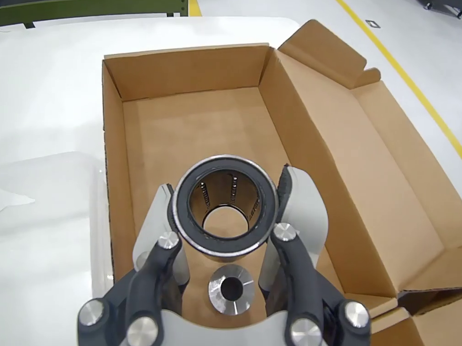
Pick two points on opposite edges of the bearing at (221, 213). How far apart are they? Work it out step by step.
Real span ≈ 5.2 cm
Endpoints: (199, 251), (252, 161)
Apparent span = √((252 - 199)² + (251 - 161)²) = 104 px
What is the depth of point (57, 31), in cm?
34.5
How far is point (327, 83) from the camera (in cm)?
32.5
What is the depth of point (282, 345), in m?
0.055
